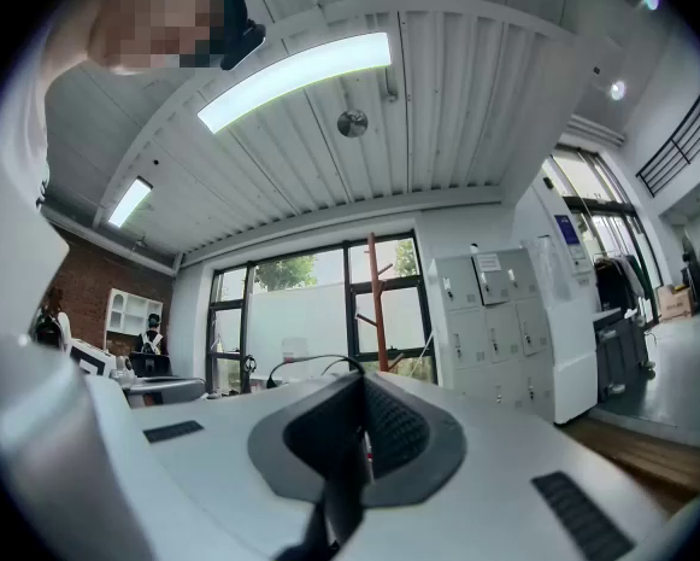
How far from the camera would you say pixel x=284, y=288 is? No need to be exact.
The depth is 261 centimetres.

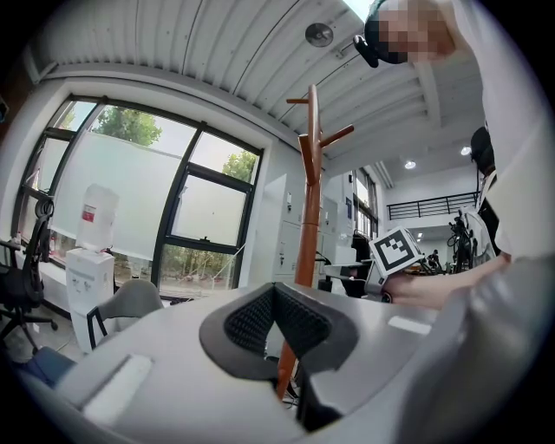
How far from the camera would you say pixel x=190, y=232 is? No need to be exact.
The depth is 131 centimetres.

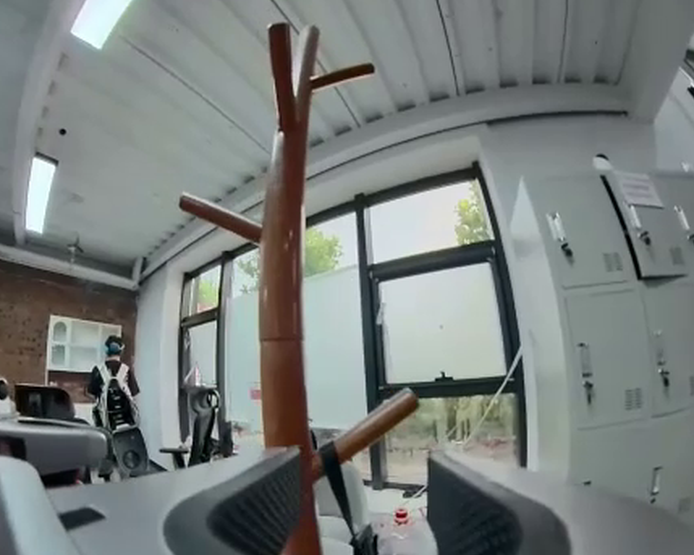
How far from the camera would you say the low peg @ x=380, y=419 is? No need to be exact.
The depth is 14 centimetres.

